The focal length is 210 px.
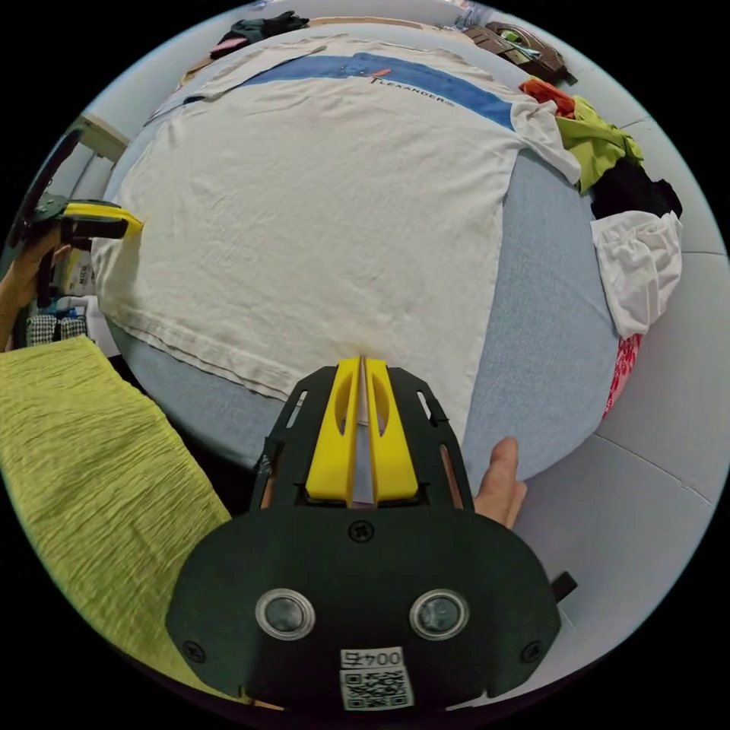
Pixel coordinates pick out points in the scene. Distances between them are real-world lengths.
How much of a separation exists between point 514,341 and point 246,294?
0.924ft

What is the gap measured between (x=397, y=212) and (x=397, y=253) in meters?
0.04

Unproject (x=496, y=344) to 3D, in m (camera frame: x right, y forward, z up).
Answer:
(0.137, 0.201, 0.027)

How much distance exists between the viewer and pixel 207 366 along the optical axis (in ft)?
0.59

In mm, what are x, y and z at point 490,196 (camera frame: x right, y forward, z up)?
(141, 170, 198)

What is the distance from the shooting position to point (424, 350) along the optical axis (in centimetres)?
19.4

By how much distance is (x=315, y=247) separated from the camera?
6.73 inches

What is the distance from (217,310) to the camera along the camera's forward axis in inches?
6.77

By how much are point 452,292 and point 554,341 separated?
0.17 metres

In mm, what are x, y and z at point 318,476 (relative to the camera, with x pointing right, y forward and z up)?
(-16, 63, -35)

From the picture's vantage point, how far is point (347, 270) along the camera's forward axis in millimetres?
177

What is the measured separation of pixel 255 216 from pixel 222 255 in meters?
0.05

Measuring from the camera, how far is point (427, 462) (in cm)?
6.7

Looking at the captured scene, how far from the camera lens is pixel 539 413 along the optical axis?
0.22 meters

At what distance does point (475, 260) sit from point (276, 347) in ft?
0.70

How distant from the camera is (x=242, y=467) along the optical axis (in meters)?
0.20

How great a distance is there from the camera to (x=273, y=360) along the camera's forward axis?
0.605 feet

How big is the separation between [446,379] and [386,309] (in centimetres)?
8.9
